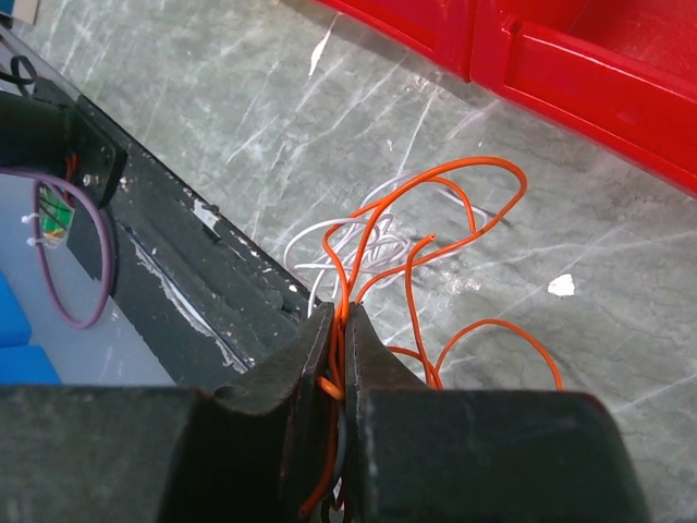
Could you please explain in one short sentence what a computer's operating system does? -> It manages the computer's hardware and lets other programs run.
Between the spot at pixel x=390, y=137 and the spot at pixel x=676, y=462, what's closest to the camera? -> The spot at pixel x=676, y=462
Which is farther out, the marble-look table near x=218, y=98 or the spot at pixel x=626, y=165? -> The marble-look table near x=218, y=98
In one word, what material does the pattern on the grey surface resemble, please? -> Marble
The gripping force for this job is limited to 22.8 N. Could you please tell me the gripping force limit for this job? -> 22.8 N
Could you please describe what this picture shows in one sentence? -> A dark gripper holds a bundle of orange wires above a grey, white-veined surface, with some white wire beneath them, red plastic bins at the top right and a purple cable on the left.
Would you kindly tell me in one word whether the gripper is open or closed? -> Closed
So which is further, the spot at pixel x=474, y=31 or the spot at pixel x=376, y=49? -> The spot at pixel x=376, y=49
The spot at pixel x=442, y=284 and the spot at pixel x=51, y=154: how much farther off is the second one? -> 0.18 m
